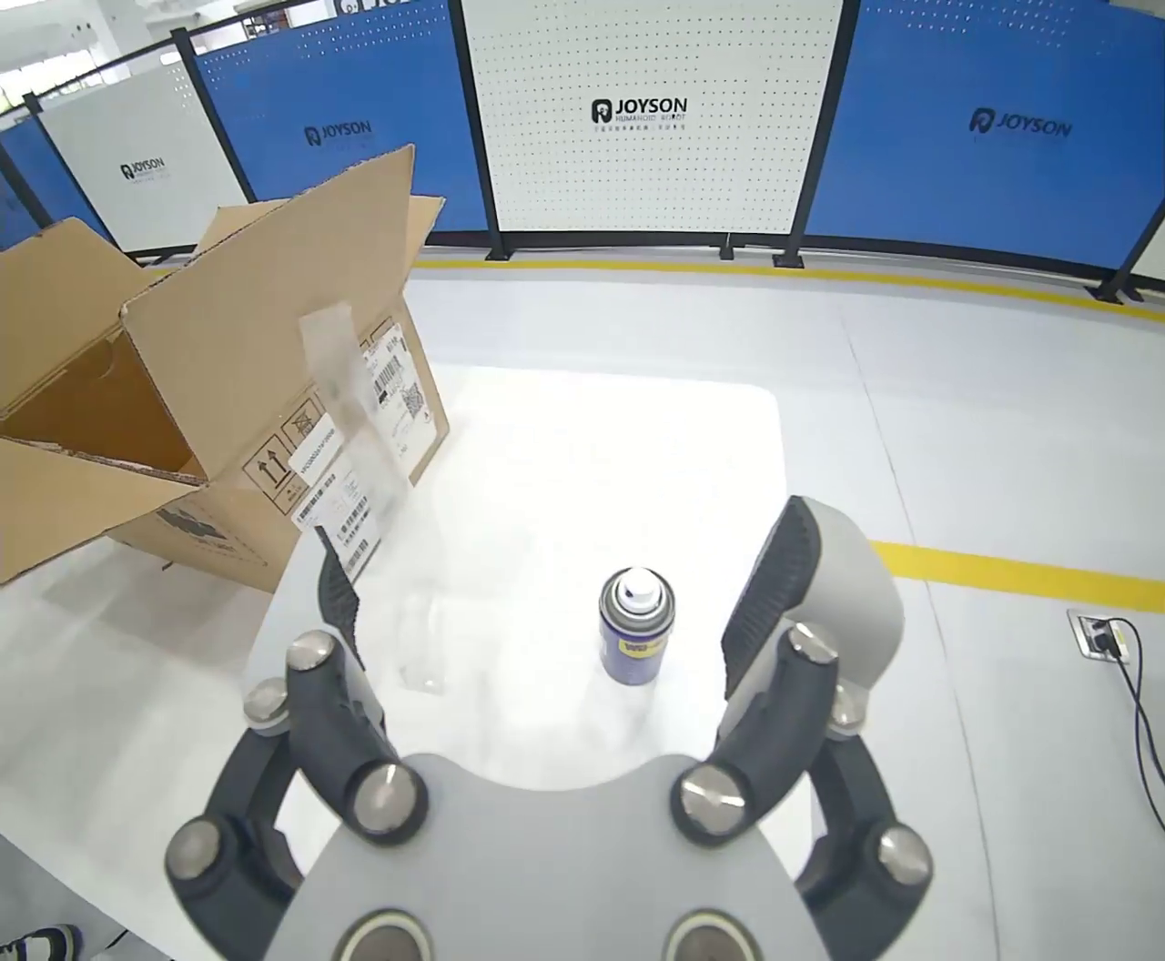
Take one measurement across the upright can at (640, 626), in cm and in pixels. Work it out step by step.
True size ≈ 4.4 cm
Edge pixels: (599, 626), (673, 626)
Apparent size = 673 - 599 = 74 px
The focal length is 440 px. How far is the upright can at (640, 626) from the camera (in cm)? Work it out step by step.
Depth = focal length * true size / apparent size = 440 * 4.4 / 74 = 26.2 cm
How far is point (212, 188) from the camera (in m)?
2.278
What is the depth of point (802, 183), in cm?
185.7
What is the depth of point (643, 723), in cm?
29.7
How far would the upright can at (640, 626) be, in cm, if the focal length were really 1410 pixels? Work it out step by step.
Depth = focal length * true size / apparent size = 1410 * 4.4 / 74 = 83.8 cm
